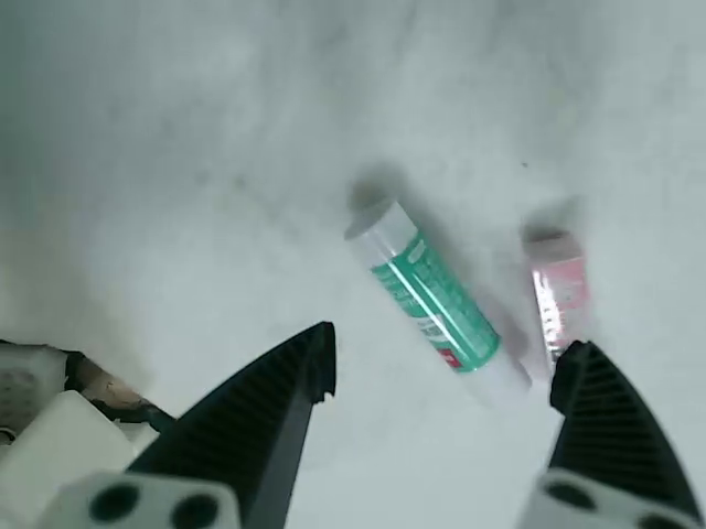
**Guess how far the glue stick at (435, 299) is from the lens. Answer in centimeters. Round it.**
Roughly 16 cm

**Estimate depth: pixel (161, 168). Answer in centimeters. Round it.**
Roughly 16 cm

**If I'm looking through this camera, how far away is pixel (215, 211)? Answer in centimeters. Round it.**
Roughly 17 cm

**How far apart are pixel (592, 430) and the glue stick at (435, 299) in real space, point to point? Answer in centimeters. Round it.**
Roughly 7 cm

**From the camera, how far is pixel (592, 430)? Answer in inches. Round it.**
Roughly 4 in

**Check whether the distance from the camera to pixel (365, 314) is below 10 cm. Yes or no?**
No

